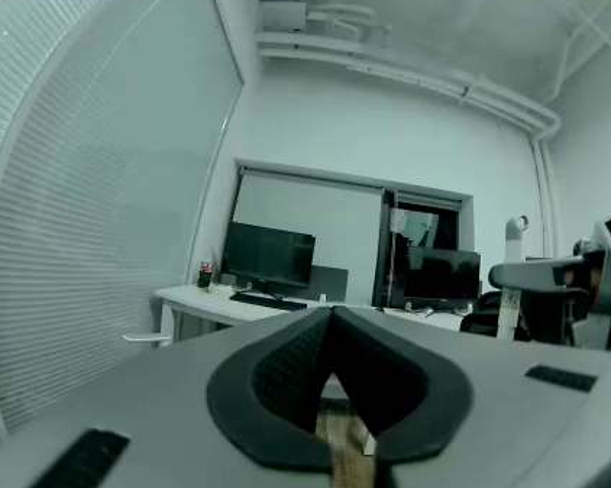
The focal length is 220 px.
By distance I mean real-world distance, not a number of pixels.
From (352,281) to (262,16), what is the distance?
2454 millimetres

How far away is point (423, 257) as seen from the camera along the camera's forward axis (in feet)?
4.555

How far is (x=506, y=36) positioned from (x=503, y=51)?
16.8cm

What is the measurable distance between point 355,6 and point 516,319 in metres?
2.357

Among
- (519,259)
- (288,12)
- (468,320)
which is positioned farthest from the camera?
(288,12)

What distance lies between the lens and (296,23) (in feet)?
4.358

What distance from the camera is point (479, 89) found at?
55.35 inches

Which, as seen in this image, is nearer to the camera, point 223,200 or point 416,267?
point 416,267

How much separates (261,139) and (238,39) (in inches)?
32.13

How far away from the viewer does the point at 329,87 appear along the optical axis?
174.3 cm

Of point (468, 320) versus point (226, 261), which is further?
point (226, 261)

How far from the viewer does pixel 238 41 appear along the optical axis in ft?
3.803

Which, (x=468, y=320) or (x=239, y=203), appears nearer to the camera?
(x=468, y=320)

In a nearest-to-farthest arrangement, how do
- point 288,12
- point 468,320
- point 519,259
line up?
point 519,259 → point 468,320 → point 288,12

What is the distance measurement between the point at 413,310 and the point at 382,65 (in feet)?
6.741

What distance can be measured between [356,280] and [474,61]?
2528mm

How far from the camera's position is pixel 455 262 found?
1375 mm

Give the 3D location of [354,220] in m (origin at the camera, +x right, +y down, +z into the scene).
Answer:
(0.405, -0.190, 1.792)

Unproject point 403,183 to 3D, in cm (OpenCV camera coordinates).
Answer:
(81.7, -49.7, 165.8)

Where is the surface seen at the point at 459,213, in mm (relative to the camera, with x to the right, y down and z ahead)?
(1531, -260, 1846)

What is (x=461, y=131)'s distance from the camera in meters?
1.679

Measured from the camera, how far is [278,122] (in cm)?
172.4

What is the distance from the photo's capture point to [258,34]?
1.323m
